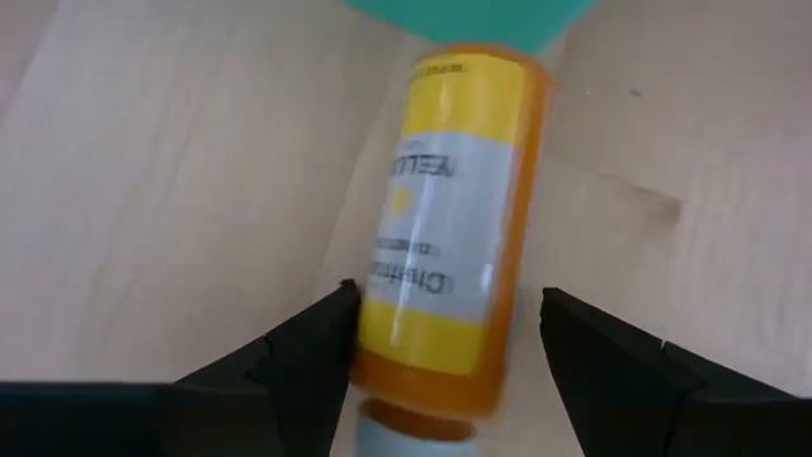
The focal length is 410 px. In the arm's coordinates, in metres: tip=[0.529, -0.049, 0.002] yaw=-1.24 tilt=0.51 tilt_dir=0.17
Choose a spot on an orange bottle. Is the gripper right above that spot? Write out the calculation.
Orange bottle: pixel (444, 216)
Spot straight below the gripper: (447, 304)
Gap right in the picture ≈ -0.006 m
Gap up in the picture ≈ 0.018 m
Picture right, in the arm's axes = (cos(yaw), sin(yaw)) = (cos(-1.24), sin(-1.24)) = (0.325, -0.946)
Picture up, in the arm's axes = (-sin(yaw), cos(yaw)) = (0.946, 0.325)
Move = gap right · picture right + gap up · picture up = -0.006 · (0.325, -0.946) + 0.018 · (0.946, 0.325) = (0.015, 0.012) m
Target = tip + move = (0.529, -0.049) + (0.015, 0.012) = (0.544, -0.037) m
Length of the move = √(0.015² + 0.012²) = 0.019 m
Lined up (within 0.02 m)? 0.019 < 0.02, so yes
